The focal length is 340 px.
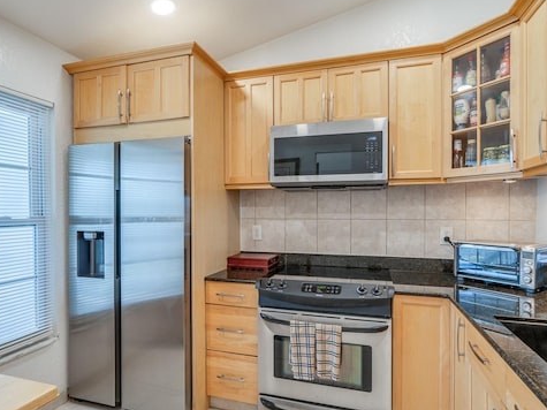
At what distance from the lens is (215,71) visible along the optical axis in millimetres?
2443

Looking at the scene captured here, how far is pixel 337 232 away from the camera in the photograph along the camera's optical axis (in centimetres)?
262

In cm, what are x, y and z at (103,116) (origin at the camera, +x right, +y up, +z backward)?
(-119, 61, -232)

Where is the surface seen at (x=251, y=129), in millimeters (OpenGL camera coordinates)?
(-166, 557, -2514)

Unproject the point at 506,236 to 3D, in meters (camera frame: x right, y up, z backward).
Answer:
(1.55, -0.21, -2.30)

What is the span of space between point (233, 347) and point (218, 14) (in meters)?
2.20

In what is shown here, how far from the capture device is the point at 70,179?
7.55ft

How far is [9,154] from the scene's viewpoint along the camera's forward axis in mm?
2011

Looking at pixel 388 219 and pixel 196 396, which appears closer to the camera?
pixel 196 396

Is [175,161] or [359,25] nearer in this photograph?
[175,161]

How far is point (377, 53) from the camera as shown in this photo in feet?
7.38

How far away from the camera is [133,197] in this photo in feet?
6.99

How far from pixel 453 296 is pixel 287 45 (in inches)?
85.5

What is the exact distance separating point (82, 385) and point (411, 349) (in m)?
2.18

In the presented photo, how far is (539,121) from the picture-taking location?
1605 millimetres

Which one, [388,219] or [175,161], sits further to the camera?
[388,219]

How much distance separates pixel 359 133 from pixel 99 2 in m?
1.73

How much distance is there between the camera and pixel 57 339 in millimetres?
2254

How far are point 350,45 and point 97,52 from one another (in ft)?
6.12

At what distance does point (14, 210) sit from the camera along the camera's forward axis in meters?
2.02

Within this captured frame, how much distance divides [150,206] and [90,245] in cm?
56
